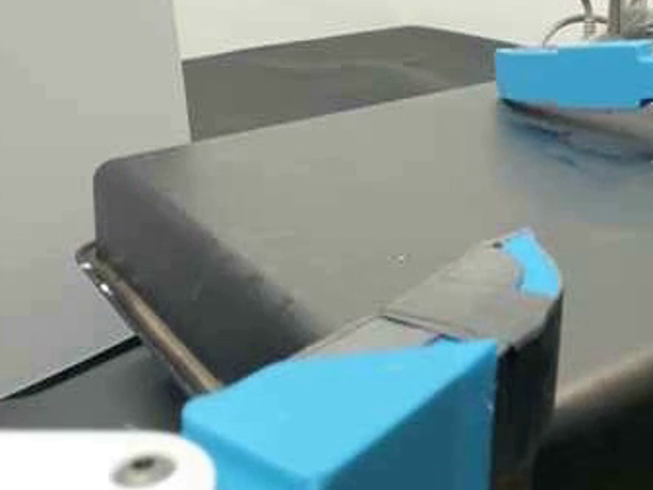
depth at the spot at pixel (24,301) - 454 millimeters.
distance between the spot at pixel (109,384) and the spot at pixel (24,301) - 60 millimeters.
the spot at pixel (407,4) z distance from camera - 1432 millimeters.
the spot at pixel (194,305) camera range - 312 millimeters.
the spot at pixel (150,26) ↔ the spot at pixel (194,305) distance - 195 millimeters.
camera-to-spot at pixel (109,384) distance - 466 millimeters.
